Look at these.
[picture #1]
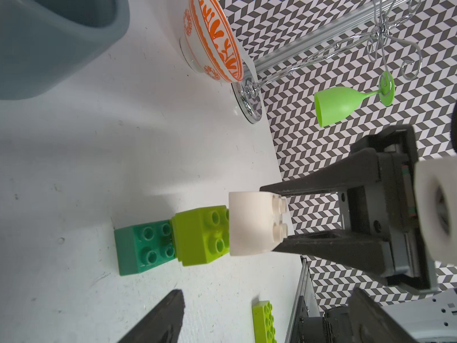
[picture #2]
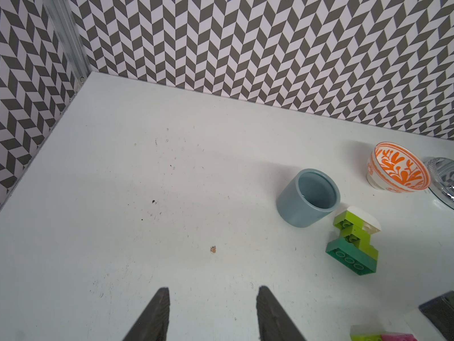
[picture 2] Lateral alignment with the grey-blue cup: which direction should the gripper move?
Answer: Right
